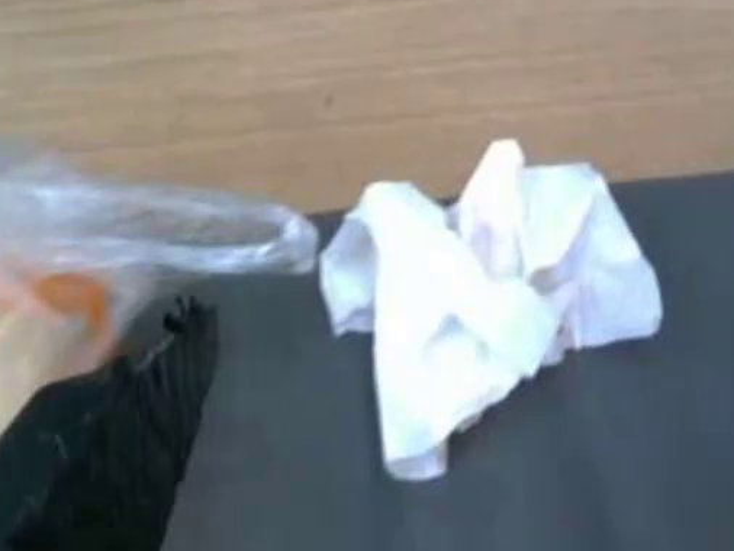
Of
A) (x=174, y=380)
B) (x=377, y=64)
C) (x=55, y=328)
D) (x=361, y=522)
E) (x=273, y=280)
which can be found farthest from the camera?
(x=377, y=64)

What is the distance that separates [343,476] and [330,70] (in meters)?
0.152

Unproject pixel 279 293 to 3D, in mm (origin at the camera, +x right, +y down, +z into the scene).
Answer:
(-27, 5, 227)

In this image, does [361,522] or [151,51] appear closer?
[361,522]

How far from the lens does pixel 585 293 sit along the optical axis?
0.677ft

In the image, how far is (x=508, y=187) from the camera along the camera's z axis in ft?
0.684

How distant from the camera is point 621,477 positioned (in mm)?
186

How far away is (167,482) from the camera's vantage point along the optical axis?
4.27 inches

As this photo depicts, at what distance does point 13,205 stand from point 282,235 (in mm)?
56

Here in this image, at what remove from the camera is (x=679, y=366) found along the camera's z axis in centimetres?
20.6

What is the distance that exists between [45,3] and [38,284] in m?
0.212

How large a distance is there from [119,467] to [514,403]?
0.129 metres

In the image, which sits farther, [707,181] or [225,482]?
[707,181]

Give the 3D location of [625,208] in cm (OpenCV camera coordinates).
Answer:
(9.3, -1.8, 24.5)

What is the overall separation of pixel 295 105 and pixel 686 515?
18.5 centimetres

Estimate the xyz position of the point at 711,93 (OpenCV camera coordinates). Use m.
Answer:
(0.146, -0.058, 0.288)

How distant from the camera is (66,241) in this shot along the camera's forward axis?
0.532ft

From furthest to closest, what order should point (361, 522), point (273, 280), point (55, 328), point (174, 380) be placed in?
1. point (273, 280)
2. point (361, 522)
3. point (55, 328)
4. point (174, 380)

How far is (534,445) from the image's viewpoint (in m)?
0.193

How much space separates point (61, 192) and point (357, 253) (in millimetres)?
79

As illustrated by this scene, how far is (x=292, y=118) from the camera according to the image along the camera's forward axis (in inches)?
11.15

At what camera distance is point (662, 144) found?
0.882 feet

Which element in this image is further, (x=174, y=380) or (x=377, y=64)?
(x=377, y=64)
